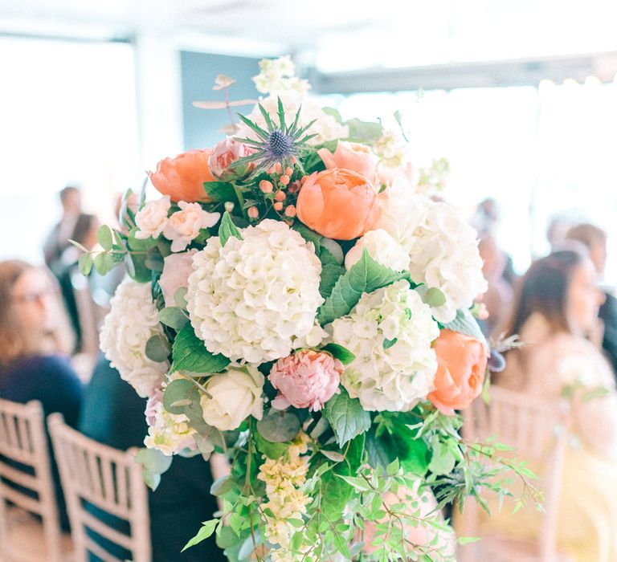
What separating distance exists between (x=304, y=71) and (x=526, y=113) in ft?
7.88

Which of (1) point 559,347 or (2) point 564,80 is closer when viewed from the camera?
(1) point 559,347

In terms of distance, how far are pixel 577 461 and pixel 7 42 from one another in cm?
473

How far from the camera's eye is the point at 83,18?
4.81 metres

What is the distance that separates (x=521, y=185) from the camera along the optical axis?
4910mm

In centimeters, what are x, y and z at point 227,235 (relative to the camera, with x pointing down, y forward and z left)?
(-5, 65, 8)

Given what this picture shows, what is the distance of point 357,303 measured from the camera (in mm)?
687

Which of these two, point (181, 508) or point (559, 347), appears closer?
point (181, 508)

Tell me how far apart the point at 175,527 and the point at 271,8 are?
3.85 m

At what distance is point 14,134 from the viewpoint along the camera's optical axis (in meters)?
4.96

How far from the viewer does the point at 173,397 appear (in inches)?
26.3

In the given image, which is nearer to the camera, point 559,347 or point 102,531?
point 102,531

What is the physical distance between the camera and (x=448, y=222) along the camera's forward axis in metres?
0.74

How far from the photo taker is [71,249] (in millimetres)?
3701

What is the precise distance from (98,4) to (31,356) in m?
3.23

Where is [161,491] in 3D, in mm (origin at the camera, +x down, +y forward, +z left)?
(527, 1595, 368)

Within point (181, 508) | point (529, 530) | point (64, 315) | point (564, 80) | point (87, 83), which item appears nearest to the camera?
point (181, 508)

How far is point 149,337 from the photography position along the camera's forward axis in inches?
29.3

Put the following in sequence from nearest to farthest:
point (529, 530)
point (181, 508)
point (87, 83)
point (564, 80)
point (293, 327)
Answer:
1. point (293, 327)
2. point (181, 508)
3. point (529, 530)
4. point (564, 80)
5. point (87, 83)

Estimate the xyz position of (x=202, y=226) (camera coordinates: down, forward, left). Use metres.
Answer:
(-0.06, 0.70, 0.12)

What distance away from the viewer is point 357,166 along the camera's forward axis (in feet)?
2.37

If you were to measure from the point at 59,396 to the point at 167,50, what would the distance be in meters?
4.11

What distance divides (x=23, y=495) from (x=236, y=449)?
5.20ft
